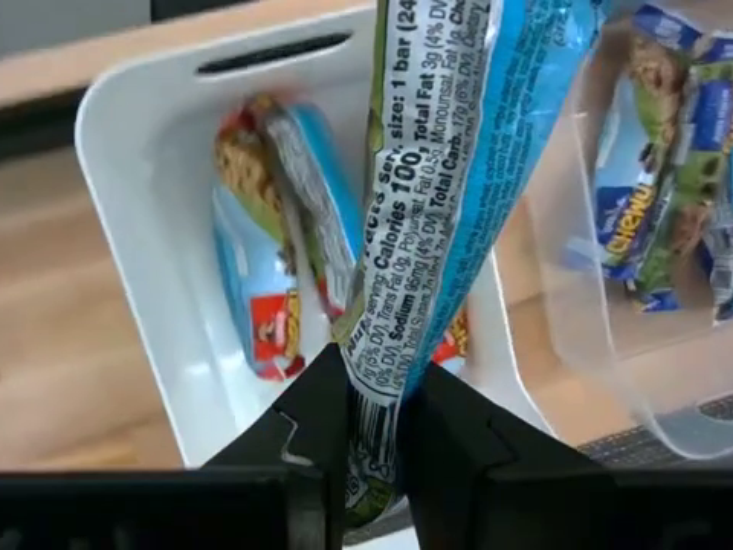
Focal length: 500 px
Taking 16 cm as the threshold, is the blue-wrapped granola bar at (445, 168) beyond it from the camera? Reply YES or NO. NO
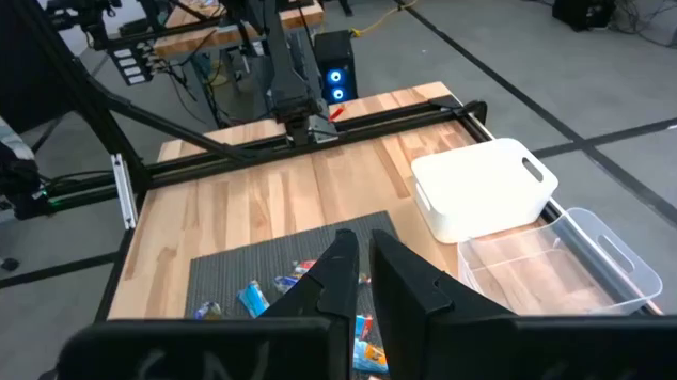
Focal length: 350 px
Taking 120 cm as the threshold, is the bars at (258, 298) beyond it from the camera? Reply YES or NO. NO
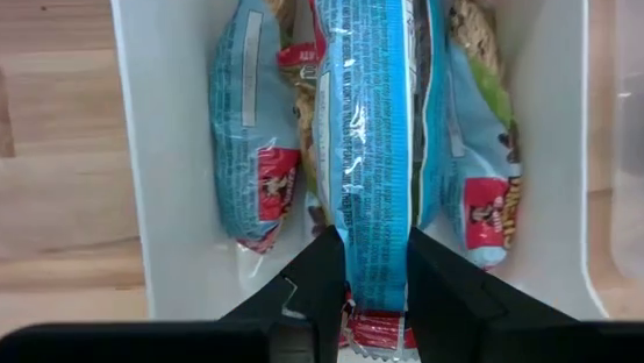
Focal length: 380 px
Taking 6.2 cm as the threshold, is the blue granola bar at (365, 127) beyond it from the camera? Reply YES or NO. YES
